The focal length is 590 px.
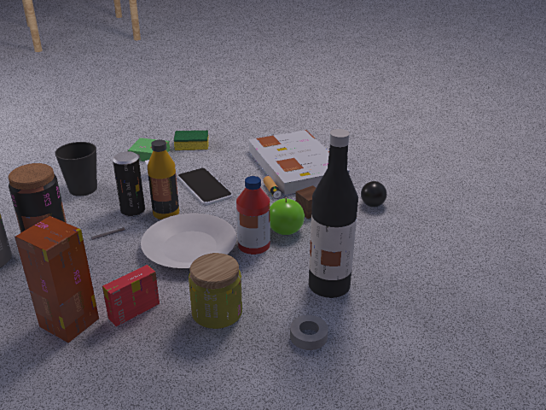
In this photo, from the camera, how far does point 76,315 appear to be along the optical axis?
94.8cm

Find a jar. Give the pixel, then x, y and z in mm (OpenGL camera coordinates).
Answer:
[35, 195], at (-441, 18, -1095)

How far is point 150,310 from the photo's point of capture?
1019 mm

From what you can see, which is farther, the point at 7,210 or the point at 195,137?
the point at 195,137

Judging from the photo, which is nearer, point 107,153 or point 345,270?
point 345,270

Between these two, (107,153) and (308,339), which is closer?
(308,339)

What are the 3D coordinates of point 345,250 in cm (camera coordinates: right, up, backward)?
(12.1, -7.7, -100.1)

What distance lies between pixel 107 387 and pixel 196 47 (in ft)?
5.472

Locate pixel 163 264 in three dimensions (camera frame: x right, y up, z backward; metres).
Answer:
(-0.203, -0.110, -1.093)

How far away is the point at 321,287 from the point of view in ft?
3.421

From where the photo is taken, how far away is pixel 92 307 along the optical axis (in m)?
0.977

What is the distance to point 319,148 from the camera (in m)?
1.476

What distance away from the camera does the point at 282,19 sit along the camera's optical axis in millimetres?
2646

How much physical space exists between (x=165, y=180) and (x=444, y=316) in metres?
0.600

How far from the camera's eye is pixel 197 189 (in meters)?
1.354

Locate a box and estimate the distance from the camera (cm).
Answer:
(130, 295), 97.8 cm

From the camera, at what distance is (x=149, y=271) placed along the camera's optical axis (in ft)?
3.266

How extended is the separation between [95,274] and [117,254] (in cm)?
6.7

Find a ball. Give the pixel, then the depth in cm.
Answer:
[374, 194], 127.0 cm

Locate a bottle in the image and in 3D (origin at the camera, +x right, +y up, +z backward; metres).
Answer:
[333, 223], at (0.099, -0.030, -0.966)

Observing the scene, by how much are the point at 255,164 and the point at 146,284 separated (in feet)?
1.846
